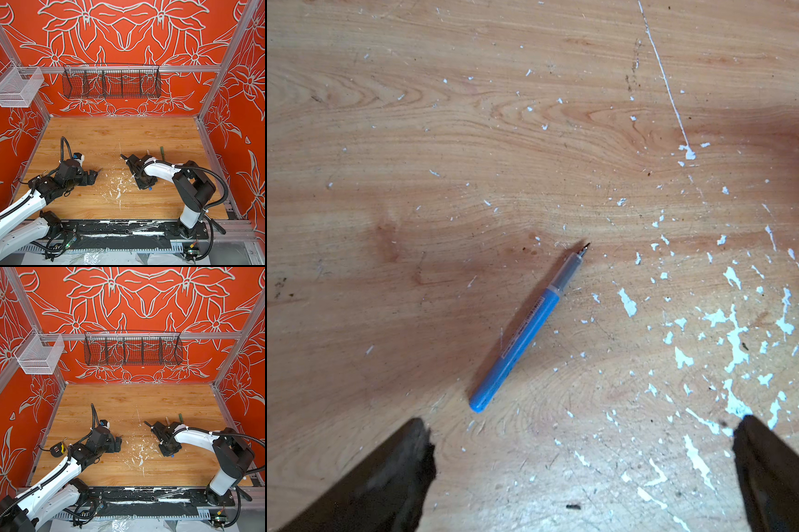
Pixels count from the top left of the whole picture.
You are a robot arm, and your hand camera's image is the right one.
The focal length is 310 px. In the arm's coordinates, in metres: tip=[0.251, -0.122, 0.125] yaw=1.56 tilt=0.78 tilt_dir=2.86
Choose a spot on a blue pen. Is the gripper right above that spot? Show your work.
Blue pen: pixel (525, 326)
Where the gripper would land: (529, 392)
Error right in the picture ≈ -0.005 m
Error up in the picture ≈ 0.038 m
Picture right, in the arm's axes = (cos(yaw), sin(yaw)) = (cos(1.56), sin(1.56)) = (0.011, 1.000)
Picture up, in the arm's axes = (-sin(yaw), cos(yaw)) = (-1.000, 0.011)
Move = error right * picture right + error up * picture up = -0.005 * (0.011, 1.000) + 0.038 * (-1.000, 0.011) = (-0.038, -0.005) m
Goal = tip + move = (0.251, -0.122) + (-0.038, -0.005) = (0.213, -0.127) m
Length of the move = sqrt((-0.038)^2 + (-0.005)^2) = 0.038 m
Lined up (within 0.02 m)? 0.038 >= 0.02, so no
